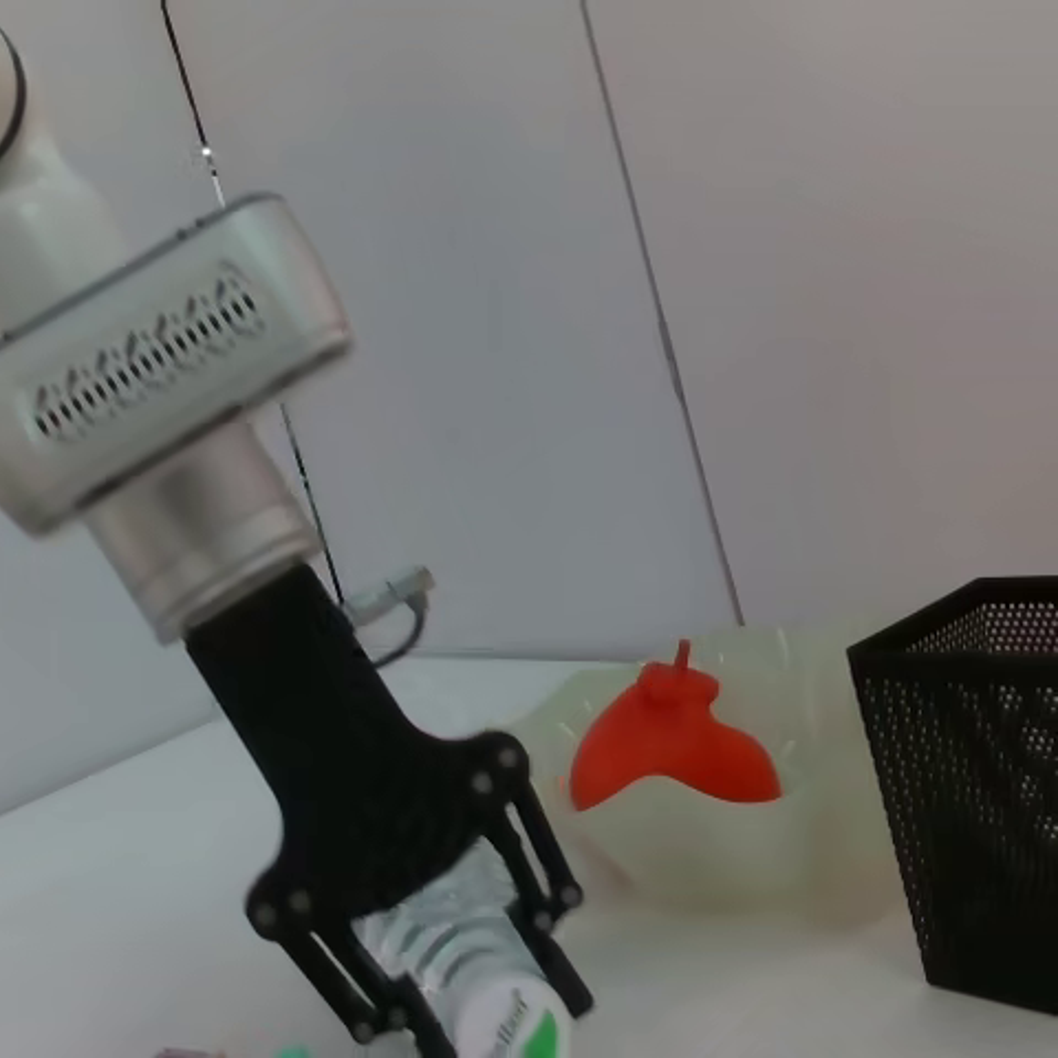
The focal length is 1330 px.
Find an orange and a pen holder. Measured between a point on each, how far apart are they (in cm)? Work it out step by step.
Orange: pixel (673, 741), depth ≈ 55.1 cm
Pen holder: pixel (970, 794), depth ≈ 37.9 cm
Difference in the image plane ≈ 4.6 cm
Depth difference = 55.1 − 37.9 = 17.2 cm
Straight-line distance = √(difference in the image plane² + depth difference²) = √(4.6² + 17.2²) = 17.8 cm
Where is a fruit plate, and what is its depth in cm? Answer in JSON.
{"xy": [750, 849], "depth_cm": 47.5}
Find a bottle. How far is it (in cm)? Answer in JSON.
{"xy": [488, 1017], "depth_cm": 38.8}
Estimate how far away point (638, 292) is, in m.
0.780
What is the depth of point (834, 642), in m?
0.630
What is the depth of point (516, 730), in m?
0.616
